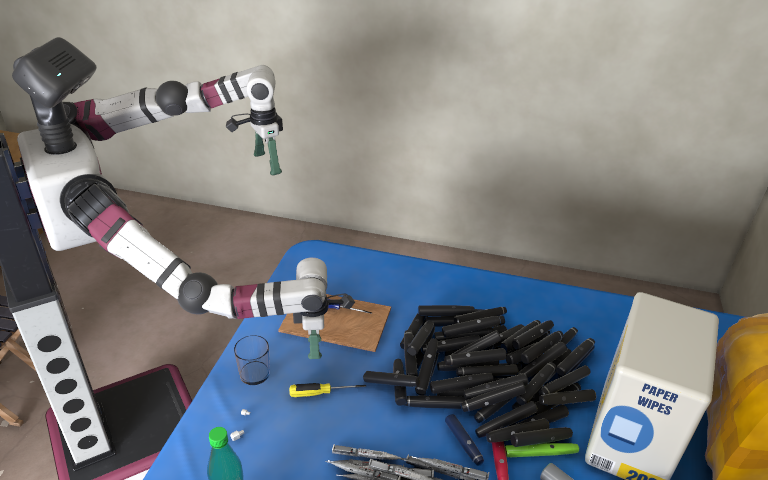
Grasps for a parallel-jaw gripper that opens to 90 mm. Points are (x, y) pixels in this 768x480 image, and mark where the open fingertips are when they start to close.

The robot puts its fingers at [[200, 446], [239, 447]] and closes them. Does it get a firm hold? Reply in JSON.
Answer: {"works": true}

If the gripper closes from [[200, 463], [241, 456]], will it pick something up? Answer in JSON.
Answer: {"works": false, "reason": "slips"}

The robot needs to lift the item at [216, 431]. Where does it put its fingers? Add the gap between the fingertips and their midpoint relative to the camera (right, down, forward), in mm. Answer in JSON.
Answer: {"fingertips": [[205, 449], [234, 441]], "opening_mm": 51, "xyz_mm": [-287, 360, 1111]}

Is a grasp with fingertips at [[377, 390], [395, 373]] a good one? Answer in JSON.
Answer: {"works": true}

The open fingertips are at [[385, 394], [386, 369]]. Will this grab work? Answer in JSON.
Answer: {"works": true}

